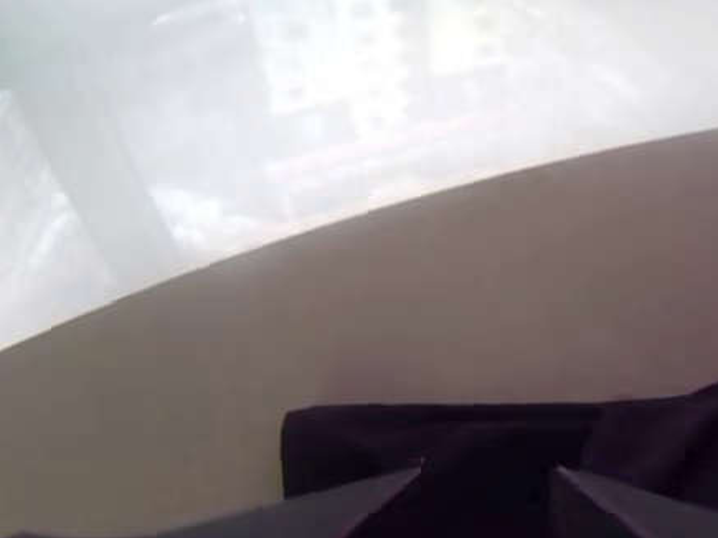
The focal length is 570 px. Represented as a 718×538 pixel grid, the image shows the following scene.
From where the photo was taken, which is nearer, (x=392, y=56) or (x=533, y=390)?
(x=533, y=390)

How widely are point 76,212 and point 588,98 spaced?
64.3 centimetres

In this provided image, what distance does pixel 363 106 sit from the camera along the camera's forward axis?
24.77 inches

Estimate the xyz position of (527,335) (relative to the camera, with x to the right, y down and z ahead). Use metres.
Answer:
(0.103, 0.041, 0.338)

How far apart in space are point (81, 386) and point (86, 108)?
0.313 m

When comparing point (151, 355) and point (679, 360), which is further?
point (151, 355)

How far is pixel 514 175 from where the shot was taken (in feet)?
1.461

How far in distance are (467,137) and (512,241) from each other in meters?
0.318

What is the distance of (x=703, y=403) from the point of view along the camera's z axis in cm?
26.8

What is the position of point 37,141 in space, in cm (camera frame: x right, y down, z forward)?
(-36.1, -14.7, 54.7)

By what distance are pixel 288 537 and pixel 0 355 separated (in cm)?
48.2

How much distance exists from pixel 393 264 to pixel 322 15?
12.06 inches

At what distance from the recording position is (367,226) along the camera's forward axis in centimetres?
43.6

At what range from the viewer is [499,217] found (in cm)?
41.5

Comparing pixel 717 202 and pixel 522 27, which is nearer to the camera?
pixel 717 202

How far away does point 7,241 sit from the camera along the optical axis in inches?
23.95

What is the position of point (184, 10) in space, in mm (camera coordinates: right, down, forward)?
(-184, -256, 510)

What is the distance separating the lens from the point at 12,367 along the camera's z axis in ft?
1.363

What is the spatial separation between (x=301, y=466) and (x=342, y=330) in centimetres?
10.5

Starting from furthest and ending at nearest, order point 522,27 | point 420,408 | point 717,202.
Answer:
1. point 522,27
2. point 717,202
3. point 420,408

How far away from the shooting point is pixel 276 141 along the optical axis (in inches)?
25.06

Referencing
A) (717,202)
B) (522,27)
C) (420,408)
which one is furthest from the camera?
(522,27)

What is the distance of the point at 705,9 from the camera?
590 millimetres
